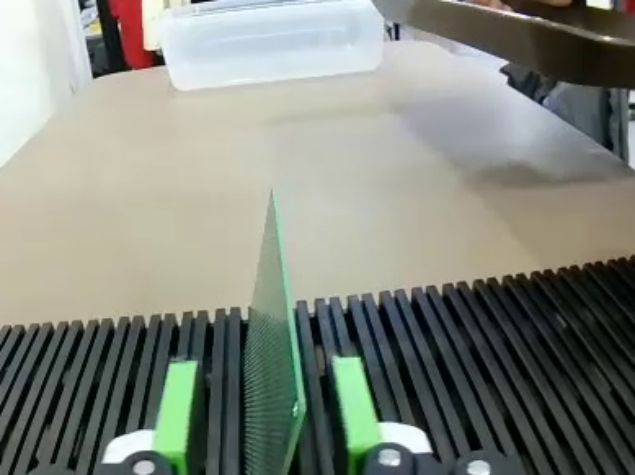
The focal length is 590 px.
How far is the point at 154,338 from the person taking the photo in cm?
25.8

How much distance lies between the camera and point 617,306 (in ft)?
0.868

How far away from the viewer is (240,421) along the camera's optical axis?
0.214 m

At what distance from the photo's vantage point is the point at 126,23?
1973 mm

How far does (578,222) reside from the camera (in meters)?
0.373

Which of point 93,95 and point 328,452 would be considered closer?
point 328,452

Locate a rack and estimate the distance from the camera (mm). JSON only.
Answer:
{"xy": [550, 364], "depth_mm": 232}

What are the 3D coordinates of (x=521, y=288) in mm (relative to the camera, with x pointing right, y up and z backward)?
(103, -25, -286)

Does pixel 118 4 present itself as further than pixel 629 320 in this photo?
Yes

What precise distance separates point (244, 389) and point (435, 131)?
1.292ft

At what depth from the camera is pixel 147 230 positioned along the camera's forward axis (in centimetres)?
39.9

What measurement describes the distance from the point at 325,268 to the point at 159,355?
0.122 meters

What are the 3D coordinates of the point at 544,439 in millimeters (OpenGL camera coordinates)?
(83, -73, -196)

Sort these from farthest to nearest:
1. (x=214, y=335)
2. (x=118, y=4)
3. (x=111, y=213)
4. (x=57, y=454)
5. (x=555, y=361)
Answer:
(x=118, y=4) → (x=111, y=213) → (x=214, y=335) → (x=555, y=361) → (x=57, y=454)

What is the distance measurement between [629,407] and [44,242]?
0.379 m

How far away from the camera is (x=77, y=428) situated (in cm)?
20.3

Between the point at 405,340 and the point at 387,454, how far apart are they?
145 millimetres

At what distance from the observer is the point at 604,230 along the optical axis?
14.17 inches
